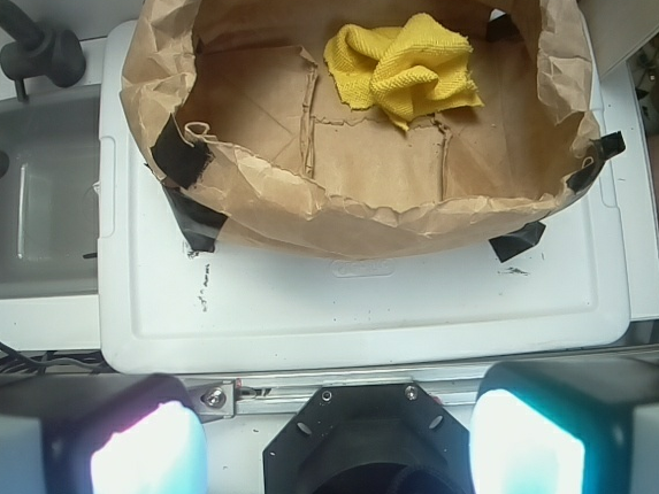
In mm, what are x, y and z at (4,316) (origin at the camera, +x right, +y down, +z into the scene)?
(-284, 60, 304)

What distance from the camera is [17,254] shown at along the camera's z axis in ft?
1.120

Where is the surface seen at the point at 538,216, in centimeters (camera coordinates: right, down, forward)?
(9.7, -1.4, 17.5)

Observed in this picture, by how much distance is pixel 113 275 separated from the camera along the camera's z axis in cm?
28.8

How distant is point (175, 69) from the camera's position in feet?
0.660

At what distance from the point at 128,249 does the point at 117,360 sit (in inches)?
3.39

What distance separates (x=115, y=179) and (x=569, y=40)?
1.060 feet

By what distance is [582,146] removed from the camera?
0.180m

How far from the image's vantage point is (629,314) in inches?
11.16

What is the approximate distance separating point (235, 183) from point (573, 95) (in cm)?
18.1

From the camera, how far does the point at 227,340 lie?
0.929ft

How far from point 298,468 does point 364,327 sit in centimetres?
10.8

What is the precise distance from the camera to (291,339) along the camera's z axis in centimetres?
28.3

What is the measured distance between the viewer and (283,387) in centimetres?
27.9

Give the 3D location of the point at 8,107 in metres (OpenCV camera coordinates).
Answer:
(-0.301, -0.133, 0.328)

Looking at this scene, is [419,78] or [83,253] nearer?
[419,78]

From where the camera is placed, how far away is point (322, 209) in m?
0.162

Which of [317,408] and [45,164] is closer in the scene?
[317,408]

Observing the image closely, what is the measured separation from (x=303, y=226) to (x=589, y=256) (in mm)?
245

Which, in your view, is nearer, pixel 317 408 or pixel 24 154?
pixel 317 408

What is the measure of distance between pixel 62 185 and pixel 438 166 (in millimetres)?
344
